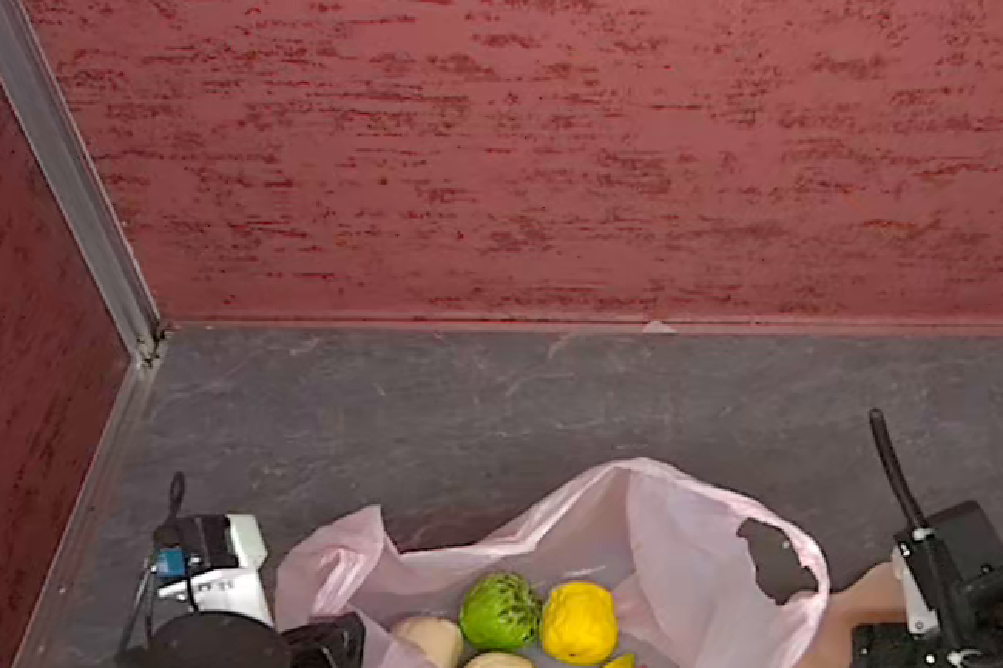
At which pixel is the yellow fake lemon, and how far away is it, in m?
(579, 619), 0.945 m
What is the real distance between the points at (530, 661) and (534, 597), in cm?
6.2
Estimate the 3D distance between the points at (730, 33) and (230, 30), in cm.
44.3
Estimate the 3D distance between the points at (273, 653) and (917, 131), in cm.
81.7
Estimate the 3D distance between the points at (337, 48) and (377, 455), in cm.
39.1
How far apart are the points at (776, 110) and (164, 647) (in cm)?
77.5
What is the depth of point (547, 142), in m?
1.076
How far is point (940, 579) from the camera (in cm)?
73.1
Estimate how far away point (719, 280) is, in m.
1.217
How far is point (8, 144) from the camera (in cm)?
101.8
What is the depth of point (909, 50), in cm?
99.7
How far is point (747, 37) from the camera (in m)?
0.992
